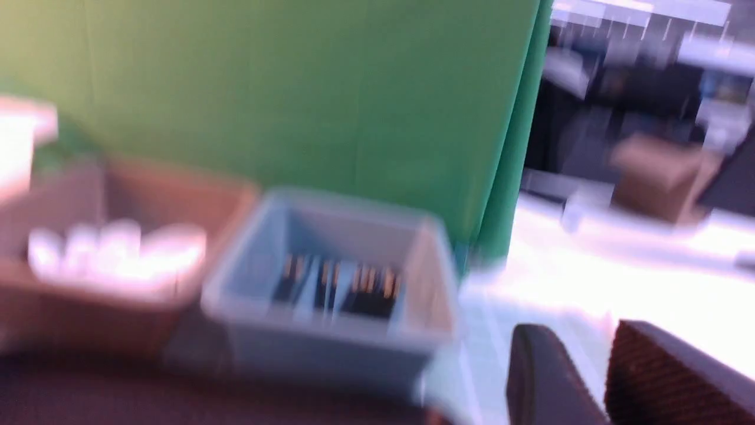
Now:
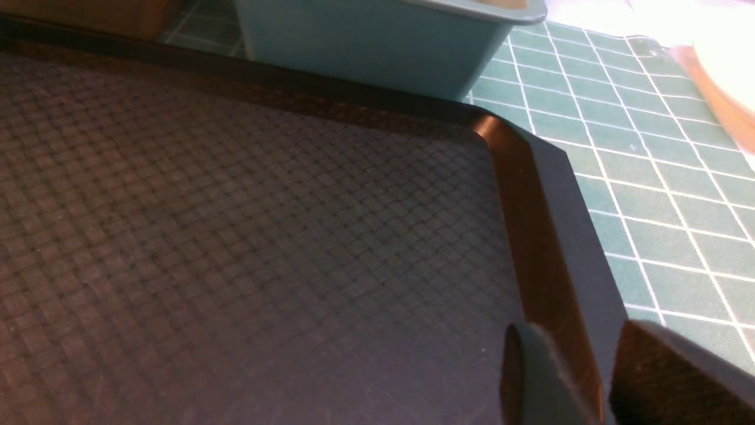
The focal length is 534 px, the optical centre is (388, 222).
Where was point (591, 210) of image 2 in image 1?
out of view
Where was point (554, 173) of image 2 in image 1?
out of view
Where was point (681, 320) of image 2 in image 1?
out of view
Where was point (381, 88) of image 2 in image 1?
[344, 390]
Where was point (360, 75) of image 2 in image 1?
[326, 378]
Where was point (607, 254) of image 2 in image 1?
out of view
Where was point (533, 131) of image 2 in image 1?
[474, 418]
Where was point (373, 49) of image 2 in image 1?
[336, 362]
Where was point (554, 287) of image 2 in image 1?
out of view
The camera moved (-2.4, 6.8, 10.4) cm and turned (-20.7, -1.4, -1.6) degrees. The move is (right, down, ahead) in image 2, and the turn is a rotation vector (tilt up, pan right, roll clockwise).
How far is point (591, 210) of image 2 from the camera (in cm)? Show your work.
In image 1: out of view, so can't triangulate
Depth: about 36.0 cm
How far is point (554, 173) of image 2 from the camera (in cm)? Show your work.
In image 1: out of view, so can't triangulate
Depth: about 32.5 cm
